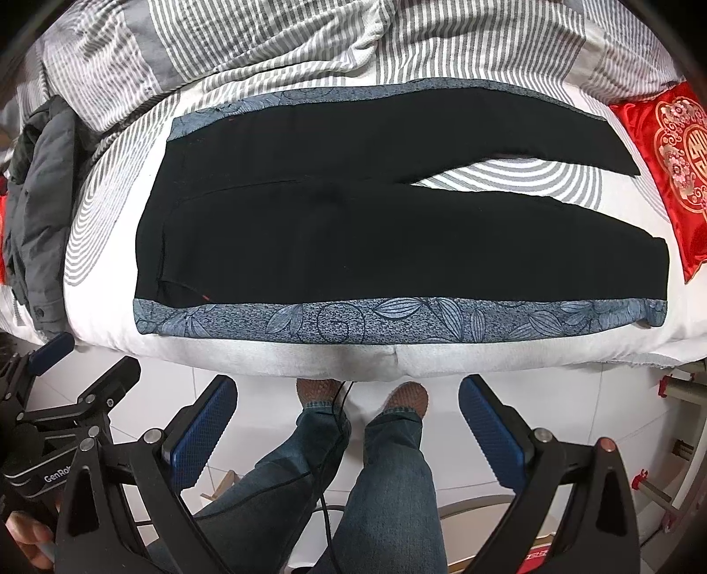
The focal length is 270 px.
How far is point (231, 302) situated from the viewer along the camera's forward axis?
0.936ft

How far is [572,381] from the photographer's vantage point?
0.673 meters

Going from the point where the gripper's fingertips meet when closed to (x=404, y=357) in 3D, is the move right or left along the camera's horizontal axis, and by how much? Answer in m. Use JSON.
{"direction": "right", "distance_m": 0.068}

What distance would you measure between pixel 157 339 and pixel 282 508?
30.6 centimetres

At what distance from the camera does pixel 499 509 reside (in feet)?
2.018

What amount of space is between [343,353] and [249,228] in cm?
17.5

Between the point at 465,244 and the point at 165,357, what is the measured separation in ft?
1.450

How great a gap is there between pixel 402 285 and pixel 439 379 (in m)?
0.545

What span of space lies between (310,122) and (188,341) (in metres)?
0.340

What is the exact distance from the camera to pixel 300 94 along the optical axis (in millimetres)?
315

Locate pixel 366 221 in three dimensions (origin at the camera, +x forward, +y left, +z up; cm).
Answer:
(26.6, -2.0, 8.0)

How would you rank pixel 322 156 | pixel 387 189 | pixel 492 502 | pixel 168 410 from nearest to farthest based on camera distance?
pixel 387 189, pixel 322 156, pixel 492 502, pixel 168 410

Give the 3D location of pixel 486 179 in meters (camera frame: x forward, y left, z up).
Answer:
(0.271, -0.167, 0.145)

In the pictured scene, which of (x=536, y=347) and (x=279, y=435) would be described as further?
(x=279, y=435)

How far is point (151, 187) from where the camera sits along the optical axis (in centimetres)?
32.6

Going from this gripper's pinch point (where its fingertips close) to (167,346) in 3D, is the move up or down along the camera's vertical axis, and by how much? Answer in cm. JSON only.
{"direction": "down", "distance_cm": 3.1}

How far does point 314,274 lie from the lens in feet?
0.918

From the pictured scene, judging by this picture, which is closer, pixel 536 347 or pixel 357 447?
pixel 536 347

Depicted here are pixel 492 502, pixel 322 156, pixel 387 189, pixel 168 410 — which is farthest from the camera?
pixel 168 410

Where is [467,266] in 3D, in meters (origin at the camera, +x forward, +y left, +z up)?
(0.263, -0.126, 0.037)

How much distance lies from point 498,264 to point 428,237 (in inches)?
3.25

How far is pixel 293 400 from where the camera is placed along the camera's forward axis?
2.499 feet

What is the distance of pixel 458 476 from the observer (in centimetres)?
69.9

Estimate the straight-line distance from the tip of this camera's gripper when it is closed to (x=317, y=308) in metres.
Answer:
0.160

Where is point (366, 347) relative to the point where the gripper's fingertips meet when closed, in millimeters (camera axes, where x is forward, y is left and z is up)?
(172, -22, -15)

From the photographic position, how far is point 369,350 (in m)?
0.304

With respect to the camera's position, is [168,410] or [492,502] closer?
[492,502]
